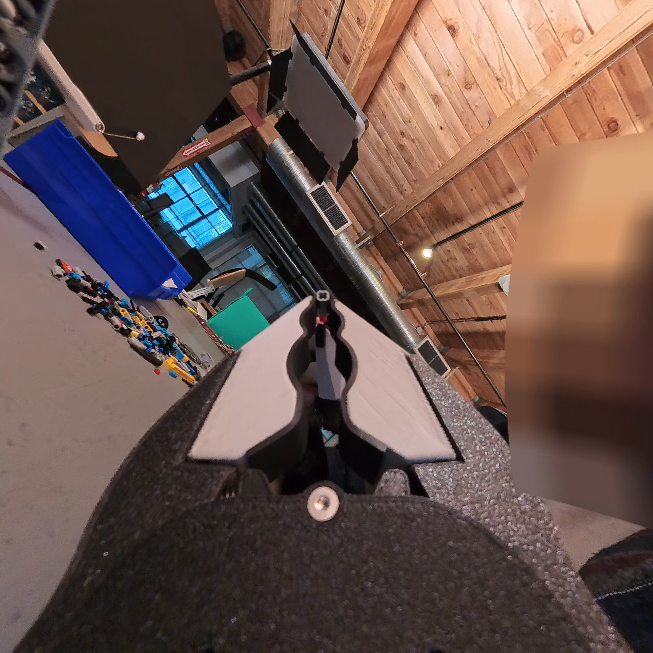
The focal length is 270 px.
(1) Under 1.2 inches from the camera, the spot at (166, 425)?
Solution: no
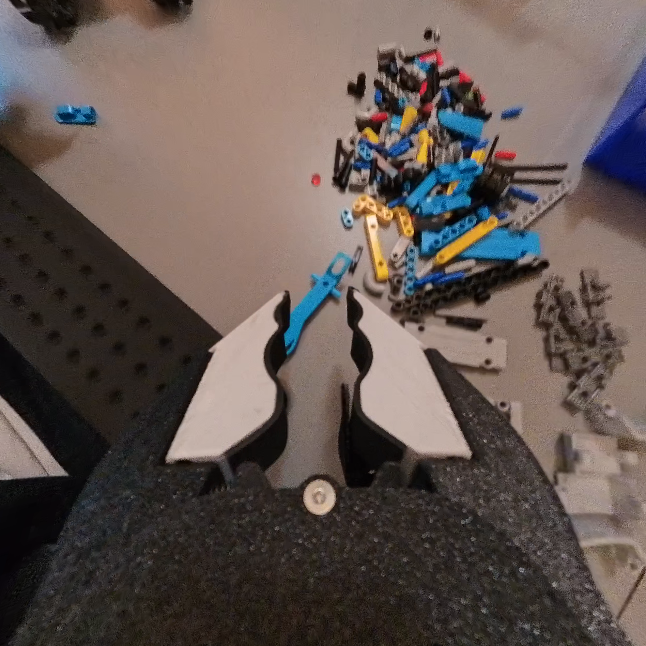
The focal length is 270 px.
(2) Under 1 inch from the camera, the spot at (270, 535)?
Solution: no
